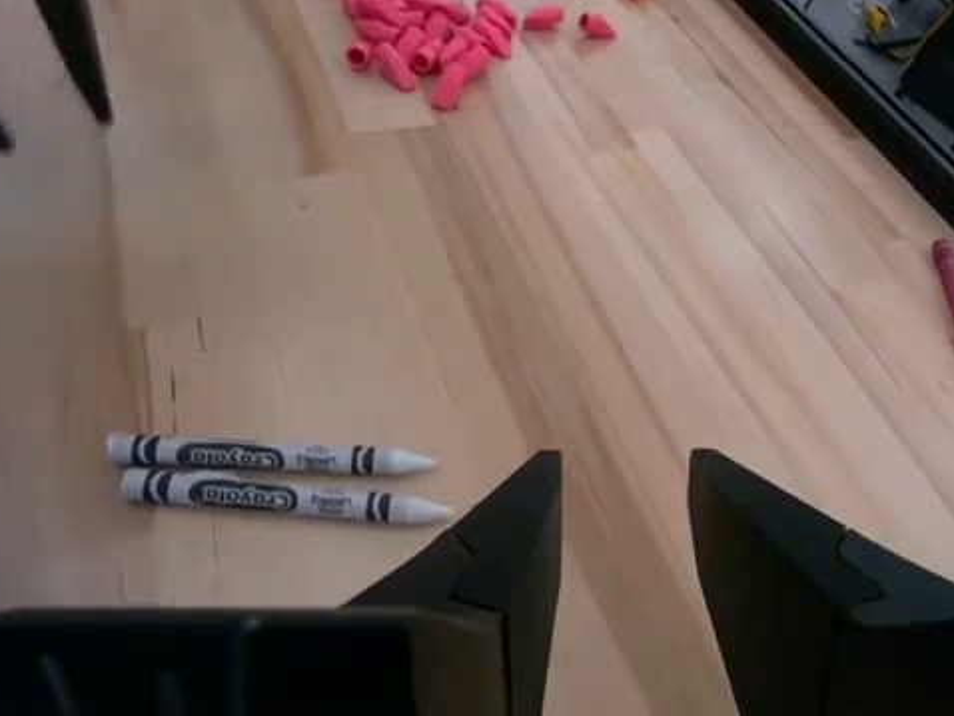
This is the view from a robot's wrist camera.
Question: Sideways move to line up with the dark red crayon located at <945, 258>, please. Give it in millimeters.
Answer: Right: 177 mm

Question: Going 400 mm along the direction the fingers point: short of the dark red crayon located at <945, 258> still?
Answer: No

